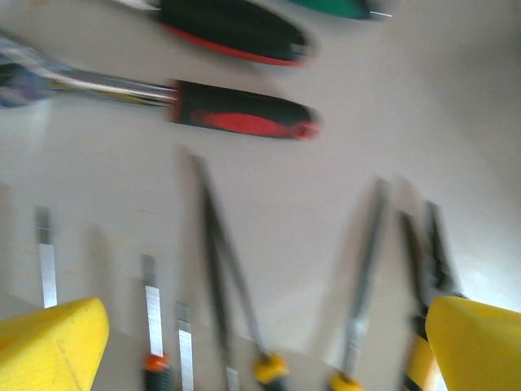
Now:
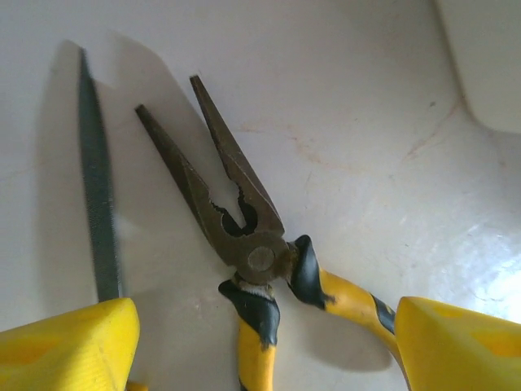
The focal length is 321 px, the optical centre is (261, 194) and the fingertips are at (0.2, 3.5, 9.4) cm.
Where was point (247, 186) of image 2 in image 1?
[444, 261]
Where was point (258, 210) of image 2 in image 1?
[445, 274]
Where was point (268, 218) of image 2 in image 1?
[448, 279]
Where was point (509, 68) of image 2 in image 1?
out of view
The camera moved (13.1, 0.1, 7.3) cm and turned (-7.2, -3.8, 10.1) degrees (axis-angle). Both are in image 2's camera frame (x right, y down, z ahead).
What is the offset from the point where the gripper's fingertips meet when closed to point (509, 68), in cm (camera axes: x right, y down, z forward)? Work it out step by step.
In image 1: out of view, so can't triangulate
Depth ≈ 10.9 cm
Right of the camera = (x - centre x) * depth / focal length = (509 - 261) * 10.9 / 321 = 8.4 cm
Down from the camera = (y - centre y) * depth / focal length = (68 - 194) * 10.9 / 321 = -4.3 cm
From the fingertips = (right, down, depth) - fingertips = (8.4, -4.3, 10.9) - (0.2, 3.5, 9.4) = (8.2, -7.8, 1.5) cm
Between the fingers? no
